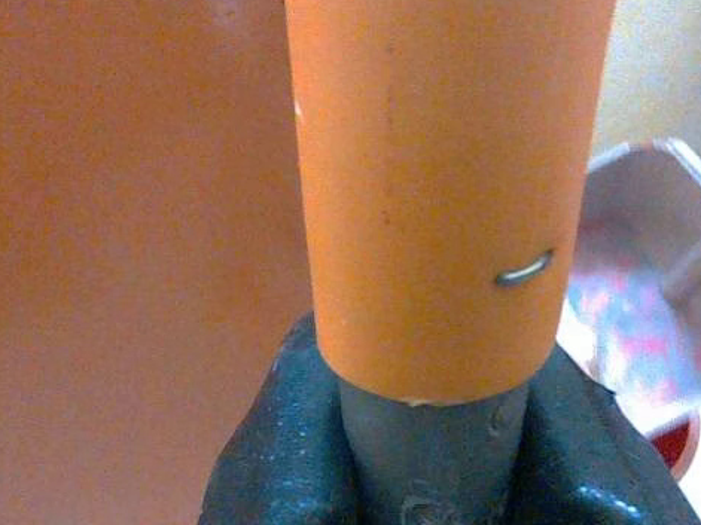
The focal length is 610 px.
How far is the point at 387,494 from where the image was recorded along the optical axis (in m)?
0.065

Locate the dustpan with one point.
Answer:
(663, 304)

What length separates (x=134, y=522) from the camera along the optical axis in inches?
35.18

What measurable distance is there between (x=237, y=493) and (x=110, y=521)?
96.1 cm

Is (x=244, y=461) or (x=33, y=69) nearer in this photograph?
(x=244, y=461)

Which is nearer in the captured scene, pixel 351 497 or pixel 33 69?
pixel 351 497

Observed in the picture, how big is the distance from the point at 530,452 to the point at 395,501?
16mm

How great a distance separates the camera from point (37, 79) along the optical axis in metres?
0.556

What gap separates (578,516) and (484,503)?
11mm

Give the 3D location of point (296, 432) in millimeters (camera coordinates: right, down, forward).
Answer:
(-6, 18, 64)

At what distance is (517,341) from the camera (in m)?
0.057

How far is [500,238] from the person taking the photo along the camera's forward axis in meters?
0.053

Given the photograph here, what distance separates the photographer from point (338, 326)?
58 mm

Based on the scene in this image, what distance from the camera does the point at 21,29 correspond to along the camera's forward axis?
532mm

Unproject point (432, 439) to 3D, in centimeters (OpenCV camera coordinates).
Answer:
(0.8, 1.8, 5.9)

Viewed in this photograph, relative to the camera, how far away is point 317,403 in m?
0.067

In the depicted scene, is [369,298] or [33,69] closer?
[369,298]
